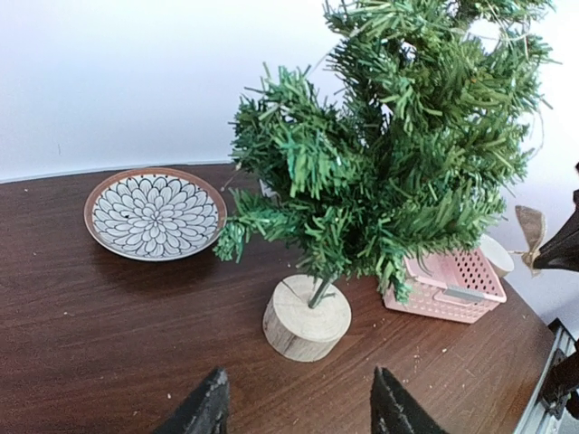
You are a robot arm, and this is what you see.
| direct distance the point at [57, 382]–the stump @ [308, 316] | 278 mm |
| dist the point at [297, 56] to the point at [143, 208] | 426 mm |
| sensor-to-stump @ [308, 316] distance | 321 mm |
